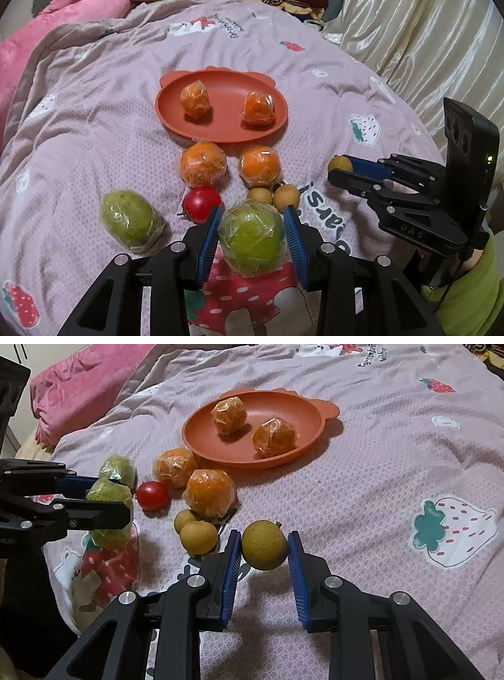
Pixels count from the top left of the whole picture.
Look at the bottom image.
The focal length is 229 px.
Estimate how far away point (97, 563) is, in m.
0.16
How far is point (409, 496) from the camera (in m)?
0.14
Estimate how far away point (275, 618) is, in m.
0.11
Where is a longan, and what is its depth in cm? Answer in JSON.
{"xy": [264, 544], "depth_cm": 10.8}
